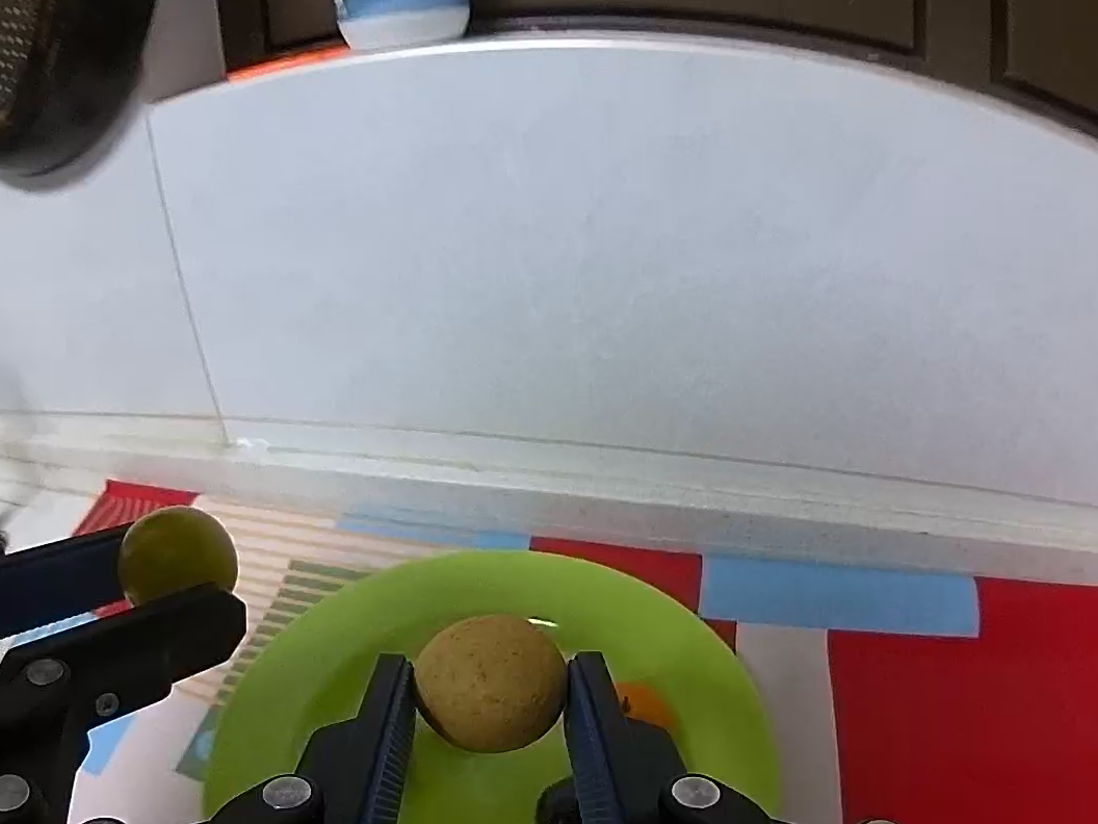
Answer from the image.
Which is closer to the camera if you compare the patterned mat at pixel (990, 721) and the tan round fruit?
The tan round fruit.
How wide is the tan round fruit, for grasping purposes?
2.6 centimeters.
